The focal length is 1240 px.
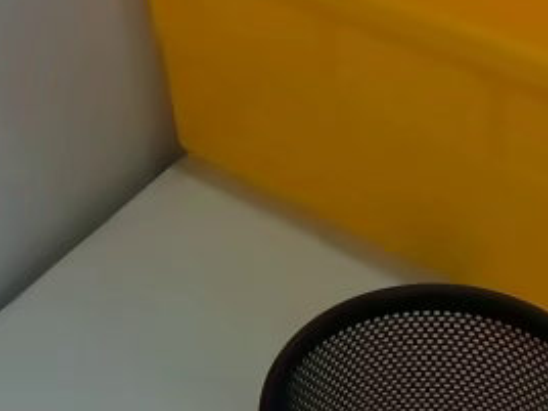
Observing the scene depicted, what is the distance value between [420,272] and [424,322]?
0.474 feet

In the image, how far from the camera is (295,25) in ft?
1.39

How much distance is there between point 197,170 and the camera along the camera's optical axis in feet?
1.72

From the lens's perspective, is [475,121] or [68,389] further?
[68,389]

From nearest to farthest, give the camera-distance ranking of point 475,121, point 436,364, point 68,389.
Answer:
point 436,364, point 475,121, point 68,389

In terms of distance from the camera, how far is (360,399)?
0.34 metres

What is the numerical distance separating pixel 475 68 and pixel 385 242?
106mm

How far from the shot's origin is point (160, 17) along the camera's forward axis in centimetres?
47.5

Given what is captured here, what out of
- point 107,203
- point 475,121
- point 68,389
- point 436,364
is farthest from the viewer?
point 107,203

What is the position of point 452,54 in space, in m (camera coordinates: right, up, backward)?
(0.053, 0.045, -0.385)

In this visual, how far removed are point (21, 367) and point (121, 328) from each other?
0.04 meters

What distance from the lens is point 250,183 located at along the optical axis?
1.691 ft

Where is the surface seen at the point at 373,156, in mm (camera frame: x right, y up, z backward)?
(34, 17, -442)

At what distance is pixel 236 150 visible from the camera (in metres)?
0.50

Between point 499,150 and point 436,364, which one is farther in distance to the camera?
point 499,150

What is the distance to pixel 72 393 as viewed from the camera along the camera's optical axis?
43.6cm

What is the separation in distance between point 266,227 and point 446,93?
121mm

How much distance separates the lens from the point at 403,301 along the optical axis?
322 mm

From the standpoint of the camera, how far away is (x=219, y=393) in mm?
433

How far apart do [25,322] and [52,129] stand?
2.88 inches

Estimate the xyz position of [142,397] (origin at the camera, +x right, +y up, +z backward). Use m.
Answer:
(-0.046, -0.068, -0.433)

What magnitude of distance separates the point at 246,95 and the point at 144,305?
0.09 metres
